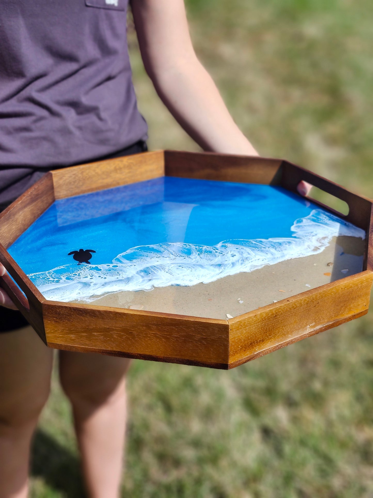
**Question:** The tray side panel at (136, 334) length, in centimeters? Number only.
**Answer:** 18.0

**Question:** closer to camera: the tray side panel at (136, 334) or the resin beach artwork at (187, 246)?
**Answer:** tray side panel

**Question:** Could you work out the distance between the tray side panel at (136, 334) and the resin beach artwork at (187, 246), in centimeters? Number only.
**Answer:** 16.7

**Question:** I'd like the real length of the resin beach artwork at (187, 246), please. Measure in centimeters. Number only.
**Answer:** 40.0

